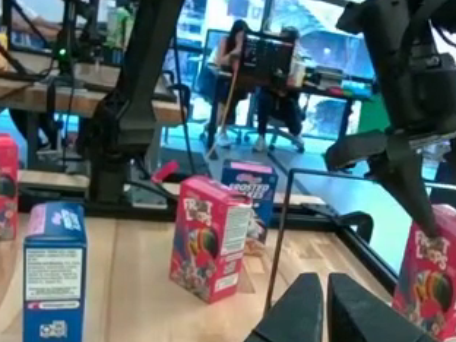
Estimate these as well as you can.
<question>I need the width of the red cereal box seen at (214, 211).</question>
<answer>8.0 centimetres</answer>
<question>Say which is more distant from the camera: the red cereal box seen at (214, 211) or the blue cereal box seen at (54, 241).</question>
<answer>the red cereal box</answer>
<question>Give an estimate of the overall length of the red cereal box seen at (214, 211).</question>
<answer>12.9 centimetres</answer>
